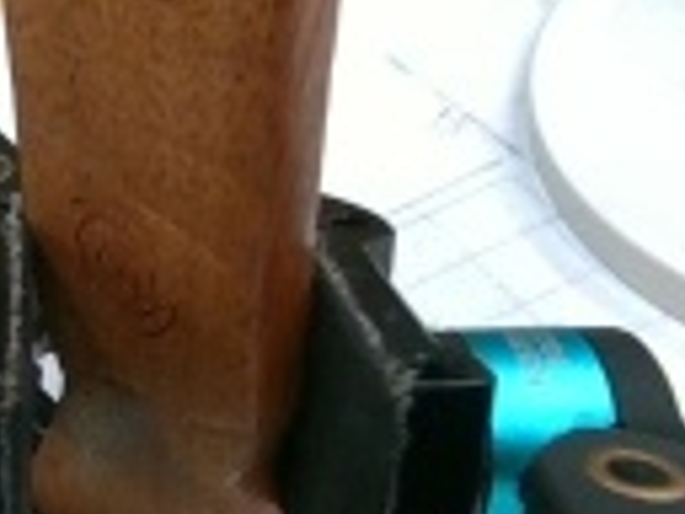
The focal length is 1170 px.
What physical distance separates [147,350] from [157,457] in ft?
0.04

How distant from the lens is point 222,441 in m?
0.09

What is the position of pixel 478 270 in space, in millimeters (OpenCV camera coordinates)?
(29, 3, 285)

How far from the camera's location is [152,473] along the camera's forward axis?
3.93 inches

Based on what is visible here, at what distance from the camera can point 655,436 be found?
8.6cm

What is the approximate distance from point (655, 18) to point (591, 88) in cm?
3.3

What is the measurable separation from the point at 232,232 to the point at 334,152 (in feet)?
0.81

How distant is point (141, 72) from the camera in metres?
0.08

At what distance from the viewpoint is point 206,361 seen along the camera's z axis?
3.56 inches

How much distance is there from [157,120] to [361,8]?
0.31 metres

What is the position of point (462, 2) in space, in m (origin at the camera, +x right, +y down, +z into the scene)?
(0.034, -0.077, 0.372)

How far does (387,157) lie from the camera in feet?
1.05

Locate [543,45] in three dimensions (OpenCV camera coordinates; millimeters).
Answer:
(50, -56, 329)

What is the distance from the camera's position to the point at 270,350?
0.292 ft

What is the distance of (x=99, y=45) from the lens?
3.25 inches

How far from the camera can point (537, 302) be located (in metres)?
0.28
